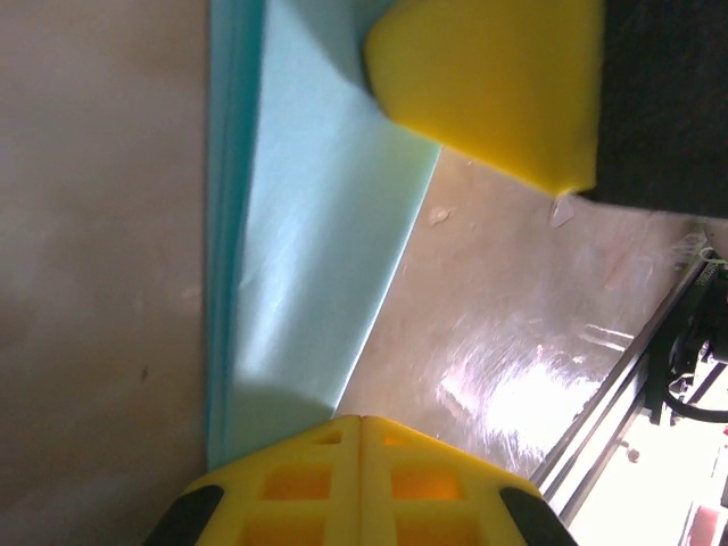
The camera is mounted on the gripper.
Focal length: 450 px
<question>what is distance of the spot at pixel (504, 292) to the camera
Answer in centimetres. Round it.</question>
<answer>13</answer>
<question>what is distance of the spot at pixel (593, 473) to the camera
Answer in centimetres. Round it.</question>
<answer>23</answer>
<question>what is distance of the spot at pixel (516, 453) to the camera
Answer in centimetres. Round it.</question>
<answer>16</answer>
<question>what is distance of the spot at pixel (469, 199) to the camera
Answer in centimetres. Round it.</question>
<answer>11</answer>
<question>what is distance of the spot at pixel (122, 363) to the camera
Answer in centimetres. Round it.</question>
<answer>6</answer>
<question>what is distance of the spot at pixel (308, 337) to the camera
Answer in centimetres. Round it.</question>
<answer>8</answer>
